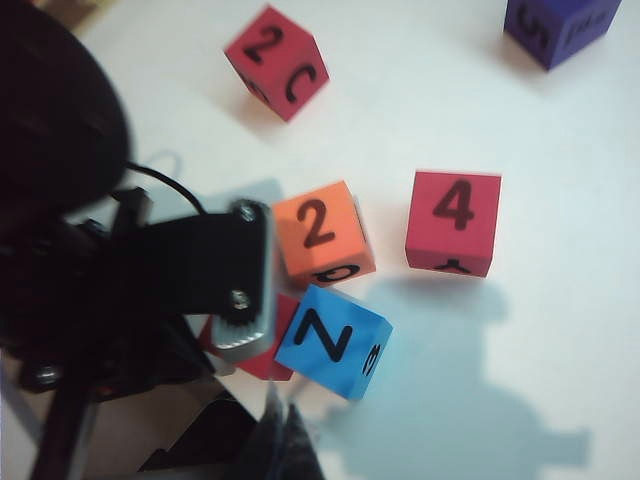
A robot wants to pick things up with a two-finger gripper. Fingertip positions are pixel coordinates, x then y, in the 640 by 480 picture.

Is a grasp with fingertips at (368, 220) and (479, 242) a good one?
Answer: No

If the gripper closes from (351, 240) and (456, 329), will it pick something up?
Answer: No

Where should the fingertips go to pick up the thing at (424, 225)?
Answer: [[396, 222], [511, 234]]

